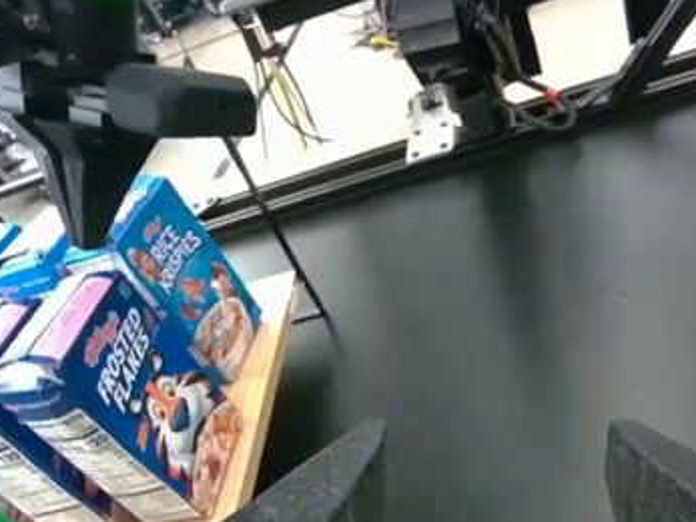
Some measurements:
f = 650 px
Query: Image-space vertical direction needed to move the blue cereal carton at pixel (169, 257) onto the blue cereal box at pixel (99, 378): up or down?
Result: down
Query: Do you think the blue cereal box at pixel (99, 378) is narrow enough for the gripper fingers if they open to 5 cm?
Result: no
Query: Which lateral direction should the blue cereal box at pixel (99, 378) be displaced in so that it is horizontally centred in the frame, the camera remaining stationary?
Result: right
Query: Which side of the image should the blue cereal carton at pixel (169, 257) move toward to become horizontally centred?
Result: right
